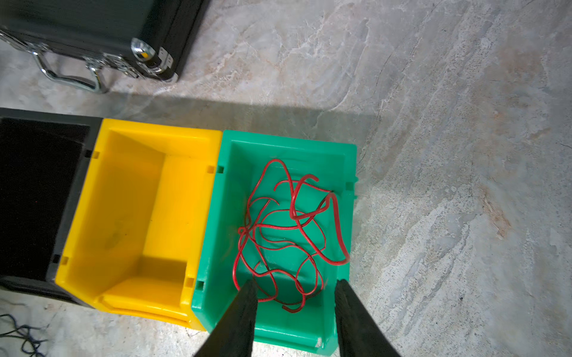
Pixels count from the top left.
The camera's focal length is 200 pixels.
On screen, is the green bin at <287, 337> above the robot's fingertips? no
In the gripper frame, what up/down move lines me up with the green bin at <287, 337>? 118 mm down
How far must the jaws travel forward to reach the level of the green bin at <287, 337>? 40 mm
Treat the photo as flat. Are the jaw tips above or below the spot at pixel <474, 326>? above
